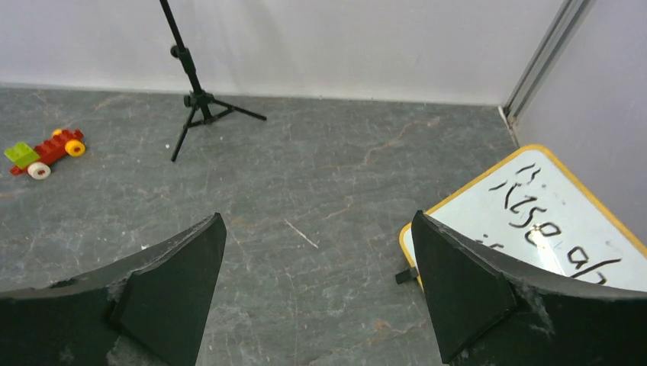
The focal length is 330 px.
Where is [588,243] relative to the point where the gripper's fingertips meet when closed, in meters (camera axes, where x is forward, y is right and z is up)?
(0.176, 0.268, -0.043)

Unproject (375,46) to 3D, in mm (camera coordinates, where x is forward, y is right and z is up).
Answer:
(604, 98, 254)

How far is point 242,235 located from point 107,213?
22.2 centimetres

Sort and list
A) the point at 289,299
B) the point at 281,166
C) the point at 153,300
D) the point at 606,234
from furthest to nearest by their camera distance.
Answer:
1. the point at 281,166
2. the point at 289,299
3. the point at 606,234
4. the point at 153,300

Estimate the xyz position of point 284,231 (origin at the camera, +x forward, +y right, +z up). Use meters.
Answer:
(0.495, -0.055, -0.071)

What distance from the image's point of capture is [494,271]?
0.08 meters

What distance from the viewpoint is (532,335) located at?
0.215 ft

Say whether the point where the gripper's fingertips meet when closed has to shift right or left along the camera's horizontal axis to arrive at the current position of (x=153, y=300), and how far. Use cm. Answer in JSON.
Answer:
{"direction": "left", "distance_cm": 4.2}

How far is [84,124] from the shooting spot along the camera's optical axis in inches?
25.11

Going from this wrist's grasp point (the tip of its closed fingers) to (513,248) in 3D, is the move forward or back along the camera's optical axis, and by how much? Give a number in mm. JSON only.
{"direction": "forward", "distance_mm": 218}

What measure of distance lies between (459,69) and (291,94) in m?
0.33

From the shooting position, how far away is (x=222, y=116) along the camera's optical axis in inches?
24.42

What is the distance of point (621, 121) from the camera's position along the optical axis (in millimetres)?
432

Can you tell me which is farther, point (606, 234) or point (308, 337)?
point (308, 337)

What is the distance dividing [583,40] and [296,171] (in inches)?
19.41

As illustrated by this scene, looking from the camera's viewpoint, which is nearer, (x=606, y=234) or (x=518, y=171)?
(x=606, y=234)

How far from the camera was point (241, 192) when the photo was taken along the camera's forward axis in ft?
1.76

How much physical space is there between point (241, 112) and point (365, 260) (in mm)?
354

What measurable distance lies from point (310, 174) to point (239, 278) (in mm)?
204

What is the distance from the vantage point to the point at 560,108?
1.805 feet

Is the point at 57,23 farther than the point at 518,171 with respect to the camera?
Yes

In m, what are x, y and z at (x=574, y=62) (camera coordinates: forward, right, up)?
(0.521, 0.403, 0.195)

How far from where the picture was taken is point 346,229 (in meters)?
0.50

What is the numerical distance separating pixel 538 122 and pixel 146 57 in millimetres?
771

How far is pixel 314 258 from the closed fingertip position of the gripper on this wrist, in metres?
0.33

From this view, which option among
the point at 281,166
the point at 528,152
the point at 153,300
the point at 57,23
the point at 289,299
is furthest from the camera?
the point at 57,23

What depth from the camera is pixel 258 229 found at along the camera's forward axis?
0.50 m
